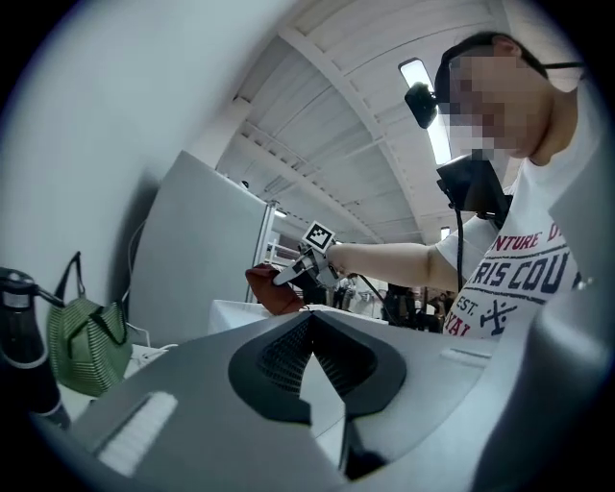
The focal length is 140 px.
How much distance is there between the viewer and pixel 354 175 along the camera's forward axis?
2.34 m

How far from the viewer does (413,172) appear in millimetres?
1923

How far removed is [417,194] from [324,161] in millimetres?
1946

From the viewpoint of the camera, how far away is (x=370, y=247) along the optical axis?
323 millimetres

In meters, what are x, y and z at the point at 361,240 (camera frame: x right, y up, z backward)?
(1.819, 0.087, -4.764)

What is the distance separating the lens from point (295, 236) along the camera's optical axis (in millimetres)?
4771

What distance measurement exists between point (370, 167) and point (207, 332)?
105.88 inches

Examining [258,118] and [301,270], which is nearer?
[301,270]

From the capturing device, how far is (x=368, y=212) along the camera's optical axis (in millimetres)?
3455

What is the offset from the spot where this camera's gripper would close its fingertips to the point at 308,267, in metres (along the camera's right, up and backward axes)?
(-0.007, -0.007, -0.247)

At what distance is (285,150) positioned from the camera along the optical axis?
2033 millimetres

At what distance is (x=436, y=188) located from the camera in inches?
81.65

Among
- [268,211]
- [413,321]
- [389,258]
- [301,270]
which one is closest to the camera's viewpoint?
[389,258]

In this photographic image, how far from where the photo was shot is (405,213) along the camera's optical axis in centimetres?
310.5

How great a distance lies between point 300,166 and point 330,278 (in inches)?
97.08

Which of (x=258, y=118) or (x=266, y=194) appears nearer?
(x=258, y=118)

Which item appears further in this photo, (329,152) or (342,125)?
(329,152)

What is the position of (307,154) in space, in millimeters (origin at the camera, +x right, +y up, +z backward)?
(-21, 1395, -2058)

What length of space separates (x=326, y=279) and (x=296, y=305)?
0.325 ft

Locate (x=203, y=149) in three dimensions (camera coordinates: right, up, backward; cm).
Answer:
(-89.5, 80.2, -94.6)

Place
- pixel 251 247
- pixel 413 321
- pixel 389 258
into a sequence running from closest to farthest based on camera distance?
1. pixel 389 258
2. pixel 251 247
3. pixel 413 321

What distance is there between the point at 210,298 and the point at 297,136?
7.017 ft

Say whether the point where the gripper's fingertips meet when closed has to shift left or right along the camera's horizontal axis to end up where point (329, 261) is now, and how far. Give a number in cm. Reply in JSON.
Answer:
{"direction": "right", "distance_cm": 4.4}

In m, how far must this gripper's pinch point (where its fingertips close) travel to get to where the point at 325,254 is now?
0.24

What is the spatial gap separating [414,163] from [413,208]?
3.500 feet

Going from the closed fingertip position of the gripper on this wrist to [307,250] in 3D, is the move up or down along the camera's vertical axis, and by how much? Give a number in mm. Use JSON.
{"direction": "up", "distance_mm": 36}

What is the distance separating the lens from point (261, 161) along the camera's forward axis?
7.051 ft
